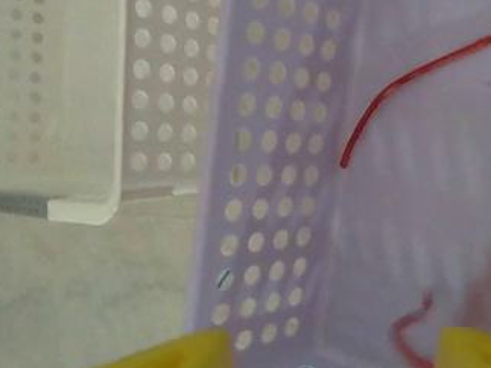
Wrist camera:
> Which way, right or left, should the perforated white basket located at column 78, row 34 be pushed, as seen from the camera, to bring it to the middle of the picture?
A. left
B. right
B
> Suppose the perforated white basket located at column 78, row 34 and a cup placed at the exact middle of the image trade positions. Which way does the cup travel, right or left?
A. right
B. left
B
